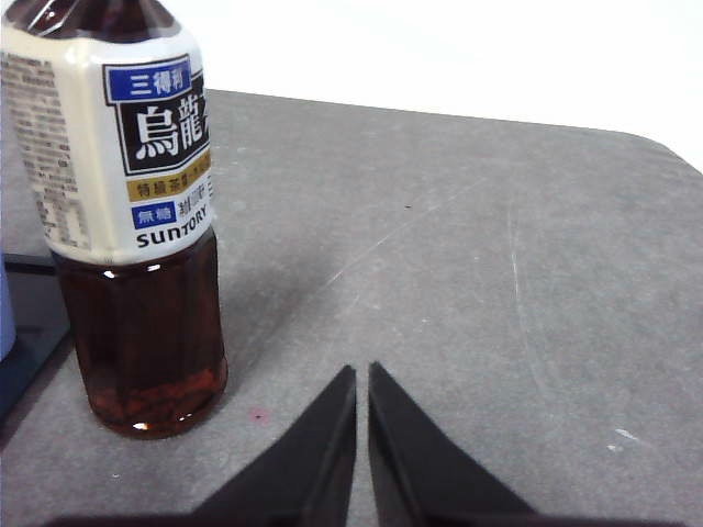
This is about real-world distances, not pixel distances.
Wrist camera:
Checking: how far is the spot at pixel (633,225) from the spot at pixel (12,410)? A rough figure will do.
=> 493 mm
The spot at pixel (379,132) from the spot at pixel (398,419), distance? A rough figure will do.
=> 549 mm
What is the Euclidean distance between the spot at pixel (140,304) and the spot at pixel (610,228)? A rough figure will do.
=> 416 mm
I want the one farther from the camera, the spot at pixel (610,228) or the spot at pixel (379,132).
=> The spot at pixel (379,132)
